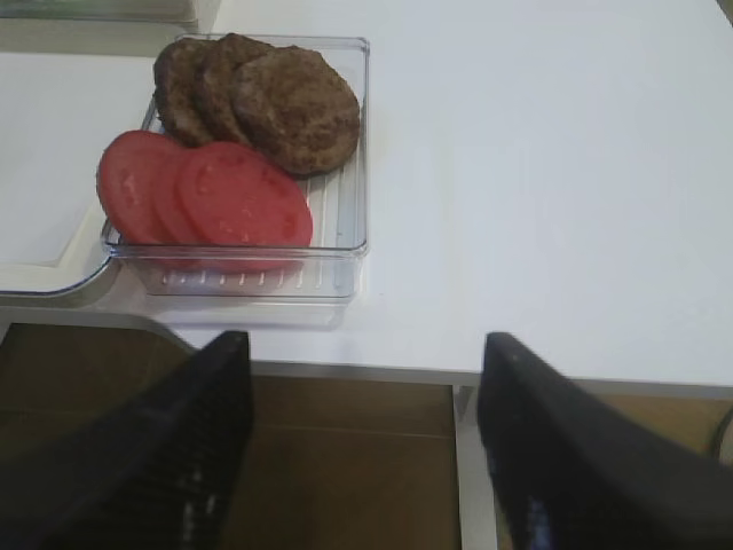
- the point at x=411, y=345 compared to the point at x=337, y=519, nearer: the point at x=411, y=345
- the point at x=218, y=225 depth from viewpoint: 29.9 centimeters
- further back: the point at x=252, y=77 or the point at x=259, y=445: the point at x=259, y=445
